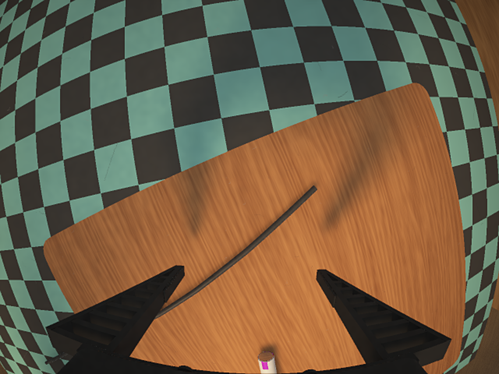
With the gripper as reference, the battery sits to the right.
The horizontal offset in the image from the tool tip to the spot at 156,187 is 7 centimetres left.
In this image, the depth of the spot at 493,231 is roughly 19 centimetres.
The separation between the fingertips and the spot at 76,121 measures 19 centimetres.
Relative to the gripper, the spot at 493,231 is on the right.
